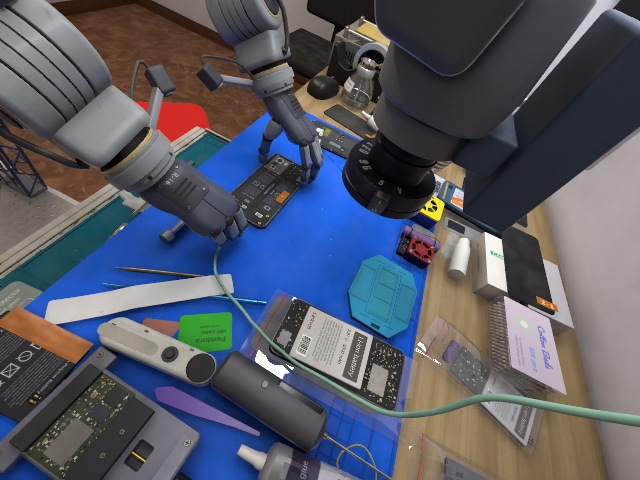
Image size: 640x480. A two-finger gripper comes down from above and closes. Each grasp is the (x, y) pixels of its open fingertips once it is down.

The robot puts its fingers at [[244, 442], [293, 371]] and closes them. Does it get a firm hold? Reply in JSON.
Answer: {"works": true}

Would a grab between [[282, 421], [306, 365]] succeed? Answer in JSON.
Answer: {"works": false, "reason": "finger_hits_object"}

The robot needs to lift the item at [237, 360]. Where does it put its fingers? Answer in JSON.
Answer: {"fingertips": [[249, 433], [284, 373]]}

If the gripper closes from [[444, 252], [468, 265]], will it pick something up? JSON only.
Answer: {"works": true}

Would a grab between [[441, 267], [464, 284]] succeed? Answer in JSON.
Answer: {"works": true}

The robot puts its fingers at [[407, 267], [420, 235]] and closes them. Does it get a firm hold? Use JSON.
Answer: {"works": true}

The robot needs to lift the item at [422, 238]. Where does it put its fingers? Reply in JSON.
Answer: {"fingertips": [[395, 232], [439, 255]]}

